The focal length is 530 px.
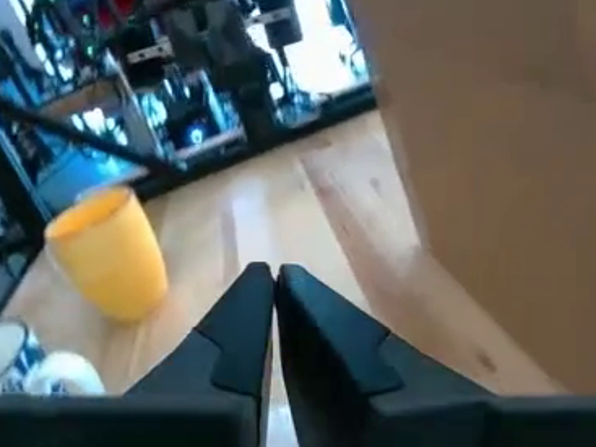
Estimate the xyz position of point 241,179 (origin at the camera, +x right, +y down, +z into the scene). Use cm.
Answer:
(-7.9, -6.0, 71.8)

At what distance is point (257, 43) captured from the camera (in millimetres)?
536

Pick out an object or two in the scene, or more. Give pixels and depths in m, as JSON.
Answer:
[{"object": "table", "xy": [263, 220], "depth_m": 0.585}]

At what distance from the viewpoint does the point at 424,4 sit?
25.2 cm

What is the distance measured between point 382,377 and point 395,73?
0.936ft

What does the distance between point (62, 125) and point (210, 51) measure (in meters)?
0.37

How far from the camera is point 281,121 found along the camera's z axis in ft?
2.42

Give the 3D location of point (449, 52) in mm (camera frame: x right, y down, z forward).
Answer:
(70, -80, 253)

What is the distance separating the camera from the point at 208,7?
0.52m

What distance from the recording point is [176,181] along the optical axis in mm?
773

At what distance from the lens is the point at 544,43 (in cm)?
18.3

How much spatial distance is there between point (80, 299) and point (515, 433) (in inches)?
23.35

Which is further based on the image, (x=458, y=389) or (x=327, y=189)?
(x=327, y=189)

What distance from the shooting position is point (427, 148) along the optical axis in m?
0.33

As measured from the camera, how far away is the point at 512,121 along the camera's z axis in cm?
22.4

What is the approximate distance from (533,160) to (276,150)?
0.56m

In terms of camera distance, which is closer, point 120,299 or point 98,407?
point 98,407

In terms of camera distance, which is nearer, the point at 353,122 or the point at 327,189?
the point at 327,189
